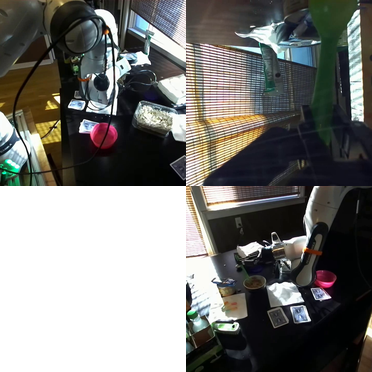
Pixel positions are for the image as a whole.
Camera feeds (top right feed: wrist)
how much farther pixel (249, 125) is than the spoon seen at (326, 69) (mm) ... 1212
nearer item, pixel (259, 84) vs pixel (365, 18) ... pixel (365, 18)
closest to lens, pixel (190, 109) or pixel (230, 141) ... pixel (190, 109)
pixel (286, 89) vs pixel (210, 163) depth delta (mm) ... 596
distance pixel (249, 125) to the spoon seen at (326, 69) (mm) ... 1263
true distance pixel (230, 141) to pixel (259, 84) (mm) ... 495
